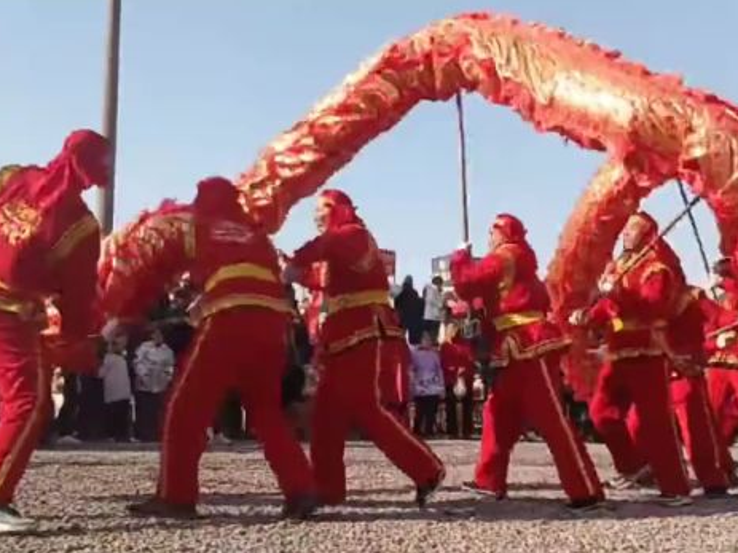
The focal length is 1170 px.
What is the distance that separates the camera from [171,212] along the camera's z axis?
6372 millimetres

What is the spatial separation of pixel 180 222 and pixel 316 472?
1565 millimetres

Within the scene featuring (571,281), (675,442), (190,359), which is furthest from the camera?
(571,281)

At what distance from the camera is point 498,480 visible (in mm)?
6989

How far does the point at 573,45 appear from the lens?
7150 millimetres

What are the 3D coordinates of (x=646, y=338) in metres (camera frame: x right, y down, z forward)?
(1.70, 0.38, 7.15)

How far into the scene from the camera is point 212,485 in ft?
25.4

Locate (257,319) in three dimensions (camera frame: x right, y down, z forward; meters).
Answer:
(-0.56, 0.22, 5.90)

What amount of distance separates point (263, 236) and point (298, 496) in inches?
55.4

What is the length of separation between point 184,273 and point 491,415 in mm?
1993

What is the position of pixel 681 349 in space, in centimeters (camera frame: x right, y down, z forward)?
(203, 48, 758)

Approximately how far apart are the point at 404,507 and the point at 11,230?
262cm

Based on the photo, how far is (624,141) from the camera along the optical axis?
21.1ft

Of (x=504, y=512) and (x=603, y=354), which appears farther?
(x=603, y=354)

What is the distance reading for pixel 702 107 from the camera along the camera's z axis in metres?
6.22

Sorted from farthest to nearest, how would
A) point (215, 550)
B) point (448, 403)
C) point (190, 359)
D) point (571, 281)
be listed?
point (448, 403) > point (571, 281) > point (190, 359) > point (215, 550)

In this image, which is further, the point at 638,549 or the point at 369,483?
the point at 369,483

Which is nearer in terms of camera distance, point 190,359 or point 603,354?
point 190,359

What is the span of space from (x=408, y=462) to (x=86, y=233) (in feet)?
6.86

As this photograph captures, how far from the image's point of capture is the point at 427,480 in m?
6.24

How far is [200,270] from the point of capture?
6.12 metres

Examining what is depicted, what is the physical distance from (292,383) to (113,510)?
1165 millimetres

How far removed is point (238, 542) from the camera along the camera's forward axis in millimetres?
4906
